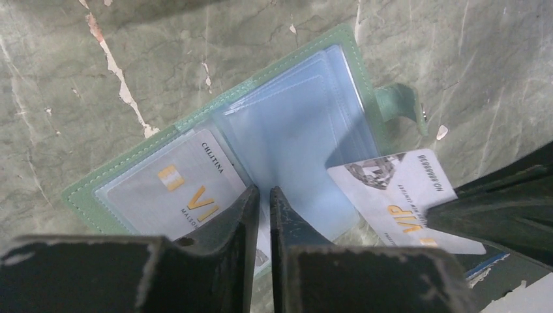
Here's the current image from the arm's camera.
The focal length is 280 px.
the spot at (x=516, y=112) camera distance (inches) ... 8.2
the holder seen at (x=287, y=123) observed depth (inches) ... 5.9
front-most of the pockets seen at (x=307, y=157), the spot at (x=143, y=152) ... spot at (x=143, y=152)
